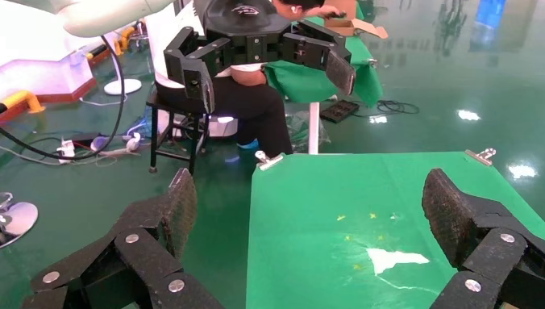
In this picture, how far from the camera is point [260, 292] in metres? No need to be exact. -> about 0.6 m
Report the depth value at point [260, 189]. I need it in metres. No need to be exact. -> about 0.8 m
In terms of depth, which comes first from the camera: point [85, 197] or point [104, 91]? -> point [85, 197]
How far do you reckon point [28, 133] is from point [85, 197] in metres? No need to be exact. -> about 0.9 m
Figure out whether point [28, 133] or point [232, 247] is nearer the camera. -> point [232, 247]
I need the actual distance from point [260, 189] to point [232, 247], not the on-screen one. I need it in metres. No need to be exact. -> about 0.8 m
